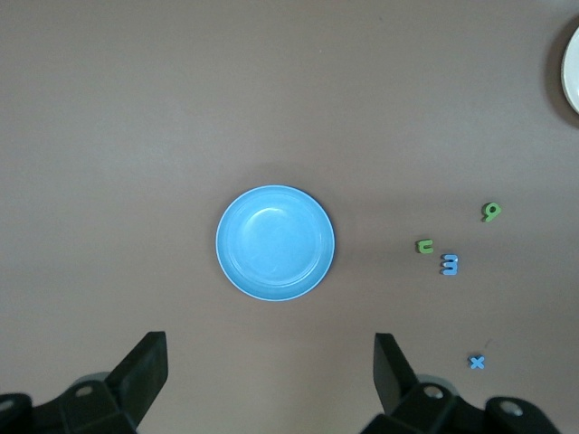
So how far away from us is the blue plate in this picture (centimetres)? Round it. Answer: 61 centimeters
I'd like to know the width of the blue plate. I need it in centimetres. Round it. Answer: 20 centimeters
